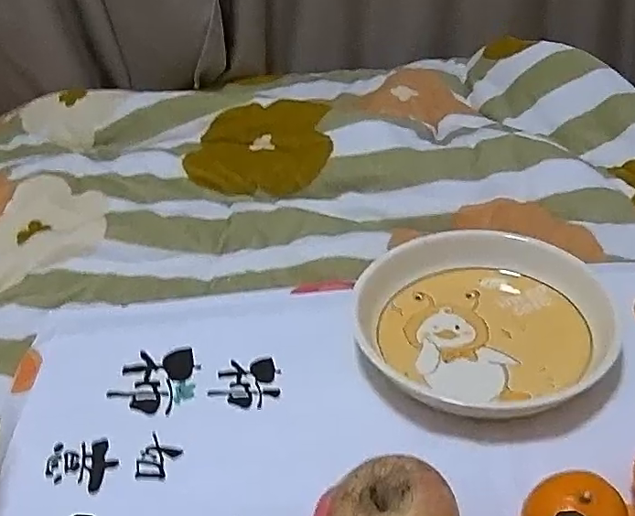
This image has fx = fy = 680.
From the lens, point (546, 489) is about thirteen inches away.
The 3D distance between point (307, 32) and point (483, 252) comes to forty-one inches.
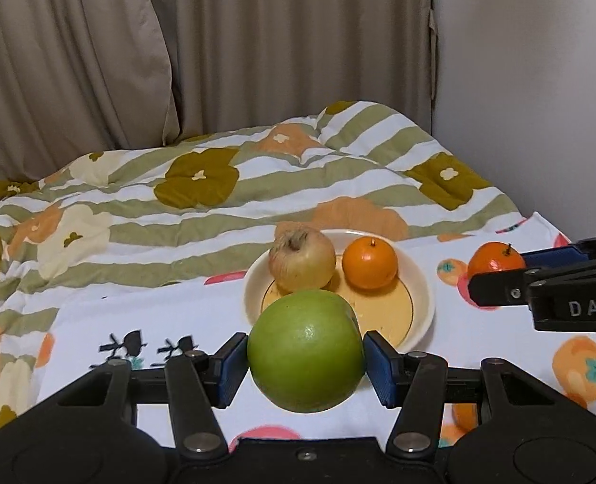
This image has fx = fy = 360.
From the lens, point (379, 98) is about fifty-five inches away.
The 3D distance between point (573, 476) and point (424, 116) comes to sixty-two inches.
